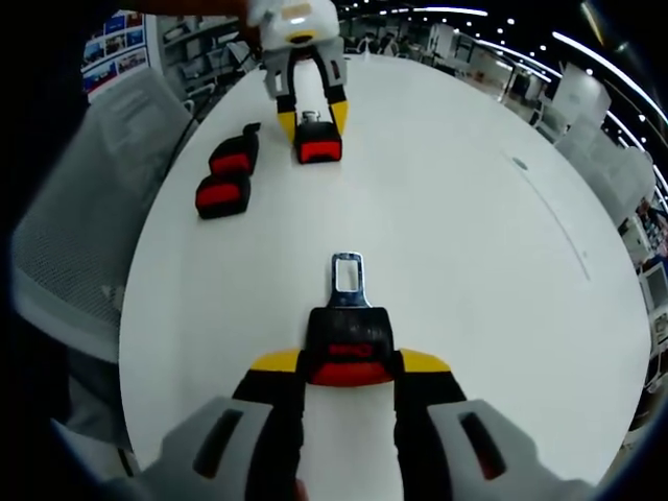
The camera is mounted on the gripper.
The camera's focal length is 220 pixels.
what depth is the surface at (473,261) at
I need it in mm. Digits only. 176
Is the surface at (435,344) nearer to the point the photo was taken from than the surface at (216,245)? yes
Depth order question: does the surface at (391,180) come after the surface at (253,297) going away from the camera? yes
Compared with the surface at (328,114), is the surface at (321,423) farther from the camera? no
